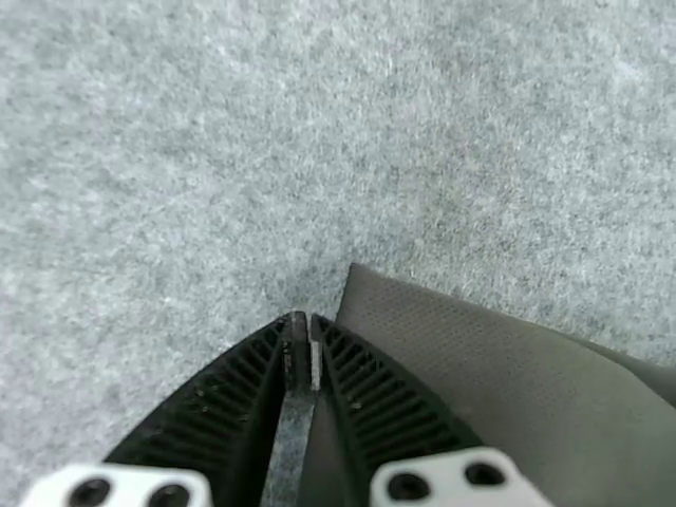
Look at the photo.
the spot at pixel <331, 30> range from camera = 0.15 metres
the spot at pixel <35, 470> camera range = 0.12 metres
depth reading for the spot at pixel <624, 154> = 0.18 metres
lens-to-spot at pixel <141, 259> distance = 0.13 metres
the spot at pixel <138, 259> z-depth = 0.13 metres
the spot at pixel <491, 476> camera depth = 0.08 metres
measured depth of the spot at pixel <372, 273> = 0.15 metres
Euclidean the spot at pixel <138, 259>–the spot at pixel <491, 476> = 0.10 metres
